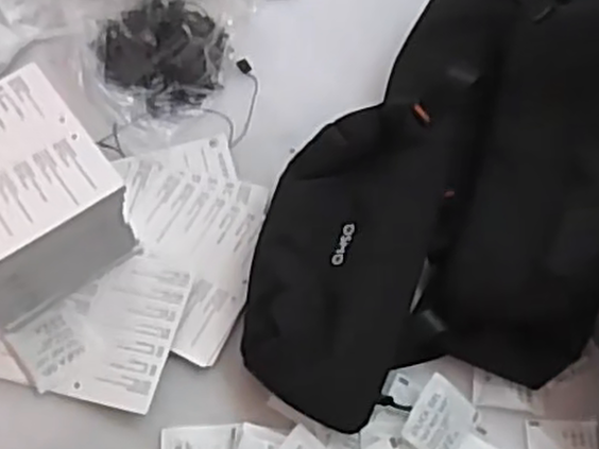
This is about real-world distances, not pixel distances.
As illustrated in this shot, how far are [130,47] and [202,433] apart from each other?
0.250 meters

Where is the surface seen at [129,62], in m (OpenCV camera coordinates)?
(-0.110, -0.105, 0.512)

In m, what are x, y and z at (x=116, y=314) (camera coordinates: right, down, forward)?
(-0.105, 0.052, 0.452)

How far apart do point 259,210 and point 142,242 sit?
7.4cm

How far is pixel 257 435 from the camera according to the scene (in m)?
0.416

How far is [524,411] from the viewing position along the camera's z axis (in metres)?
0.442

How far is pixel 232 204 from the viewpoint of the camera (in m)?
0.490

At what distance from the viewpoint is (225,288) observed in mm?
465

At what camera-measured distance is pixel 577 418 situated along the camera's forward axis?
444 mm

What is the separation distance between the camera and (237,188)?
49.6 centimetres

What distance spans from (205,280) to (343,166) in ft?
0.346

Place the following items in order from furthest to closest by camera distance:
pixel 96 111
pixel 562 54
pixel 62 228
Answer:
pixel 96 111 > pixel 562 54 > pixel 62 228

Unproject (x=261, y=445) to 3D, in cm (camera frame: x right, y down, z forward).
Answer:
(-2.0, 11.6, 41.3)

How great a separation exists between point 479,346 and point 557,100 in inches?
5.64

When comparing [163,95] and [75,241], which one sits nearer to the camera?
[75,241]

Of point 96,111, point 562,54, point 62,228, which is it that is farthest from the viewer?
point 96,111

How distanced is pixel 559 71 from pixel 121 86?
27.0 centimetres

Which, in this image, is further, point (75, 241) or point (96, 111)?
point (96, 111)

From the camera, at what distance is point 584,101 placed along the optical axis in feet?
1.394

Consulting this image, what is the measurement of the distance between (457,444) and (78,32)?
0.358 metres

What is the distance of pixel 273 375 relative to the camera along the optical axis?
41.2 cm

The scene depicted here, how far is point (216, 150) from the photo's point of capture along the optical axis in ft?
1.670
